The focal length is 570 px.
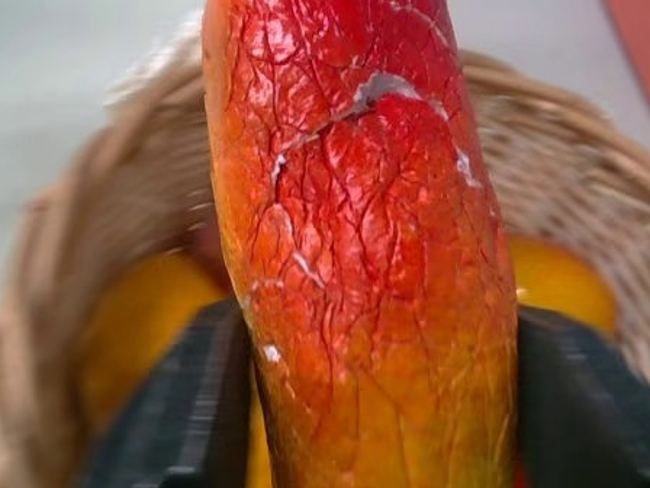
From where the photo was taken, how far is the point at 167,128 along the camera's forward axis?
15.2 cm

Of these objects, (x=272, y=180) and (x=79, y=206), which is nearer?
(x=272, y=180)

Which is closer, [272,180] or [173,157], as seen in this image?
[272,180]

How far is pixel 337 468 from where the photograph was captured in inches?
3.01

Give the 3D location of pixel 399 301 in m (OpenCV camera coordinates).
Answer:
(0.010, 0.008, 0.076)

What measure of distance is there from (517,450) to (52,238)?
0.10 m

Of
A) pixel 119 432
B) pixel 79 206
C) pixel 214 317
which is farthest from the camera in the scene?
pixel 79 206

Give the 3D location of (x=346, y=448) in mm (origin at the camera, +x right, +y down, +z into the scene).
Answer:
(3, 27, 76)

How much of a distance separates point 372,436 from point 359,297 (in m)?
0.02

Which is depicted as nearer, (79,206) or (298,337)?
(298,337)

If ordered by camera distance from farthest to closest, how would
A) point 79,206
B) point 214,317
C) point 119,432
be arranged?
point 79,206, point 214,317, point 119,432

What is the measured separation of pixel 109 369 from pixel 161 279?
0.03 meters

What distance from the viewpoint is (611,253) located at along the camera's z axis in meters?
0.22

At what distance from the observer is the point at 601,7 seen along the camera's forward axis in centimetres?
46.3

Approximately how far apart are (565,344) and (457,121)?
0.118ft

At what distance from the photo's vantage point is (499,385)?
0.08 m

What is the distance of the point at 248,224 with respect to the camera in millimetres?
83

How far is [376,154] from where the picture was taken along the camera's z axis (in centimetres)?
8.0

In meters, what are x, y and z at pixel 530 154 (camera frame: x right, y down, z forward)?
(0.079, -0.034, 0.220)

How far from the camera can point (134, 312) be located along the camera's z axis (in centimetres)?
15.1

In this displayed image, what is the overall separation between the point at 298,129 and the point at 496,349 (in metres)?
0.04

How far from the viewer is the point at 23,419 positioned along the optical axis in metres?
0.10
